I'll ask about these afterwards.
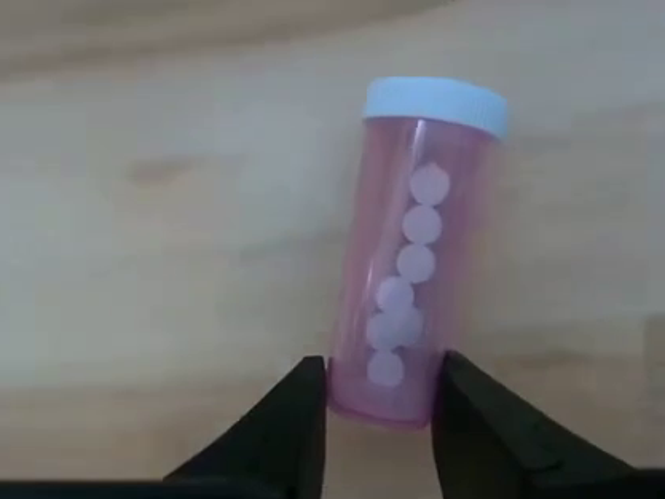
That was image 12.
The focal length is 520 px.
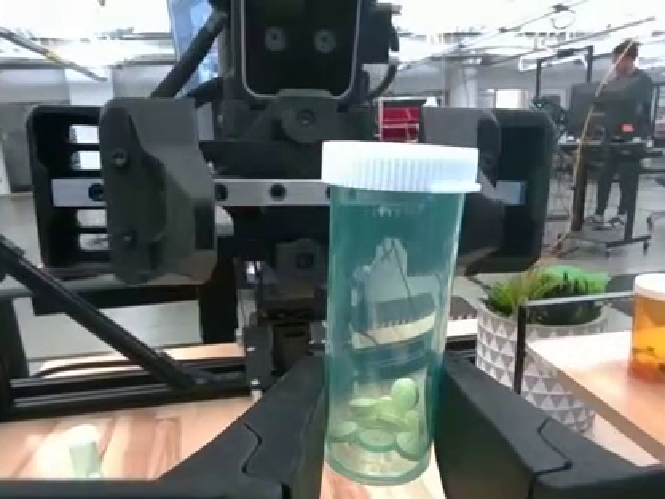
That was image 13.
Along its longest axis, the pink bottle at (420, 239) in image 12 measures 6.4 cm.
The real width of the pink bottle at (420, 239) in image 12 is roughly 2.3 cm.
